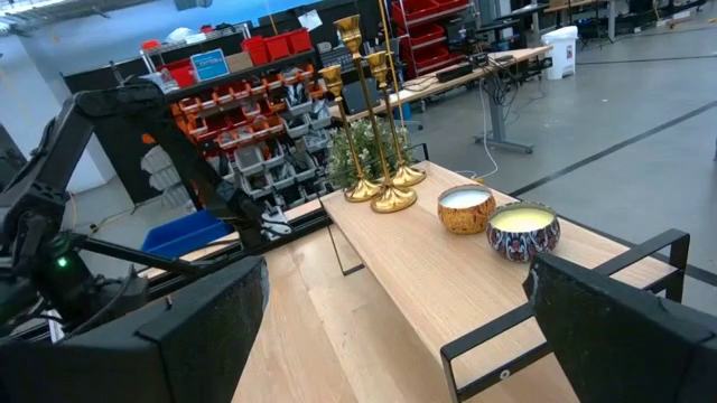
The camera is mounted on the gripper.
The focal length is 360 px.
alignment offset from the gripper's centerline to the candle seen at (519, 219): right 13.3 centimetres, down 7.3 centimetres
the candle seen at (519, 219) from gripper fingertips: 25.8 centimetres
